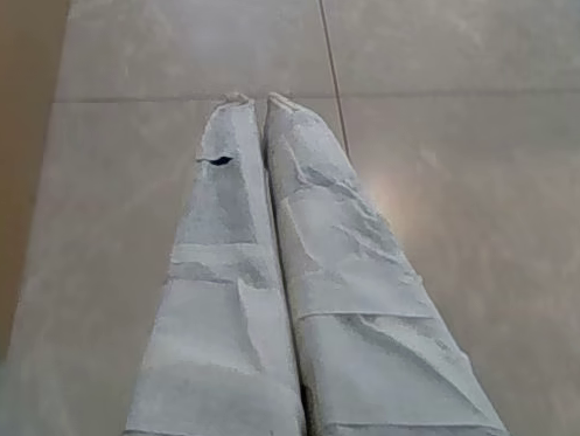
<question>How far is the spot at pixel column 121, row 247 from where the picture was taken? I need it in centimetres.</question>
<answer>It's roughly 86 cm from the lens.</answer>
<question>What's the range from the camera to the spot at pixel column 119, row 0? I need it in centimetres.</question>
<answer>Around 115 cm.</answer>
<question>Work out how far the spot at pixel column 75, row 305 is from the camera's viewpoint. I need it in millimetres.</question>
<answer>Roughly 814 mm from the viewpoint.</answer>
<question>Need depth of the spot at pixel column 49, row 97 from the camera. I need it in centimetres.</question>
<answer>Around 97 cm.</answer>
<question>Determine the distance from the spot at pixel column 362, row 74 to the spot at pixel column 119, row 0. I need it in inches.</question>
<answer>Close to 16 in.</answer>
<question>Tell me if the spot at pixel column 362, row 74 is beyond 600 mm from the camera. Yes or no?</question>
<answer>yes</answer>
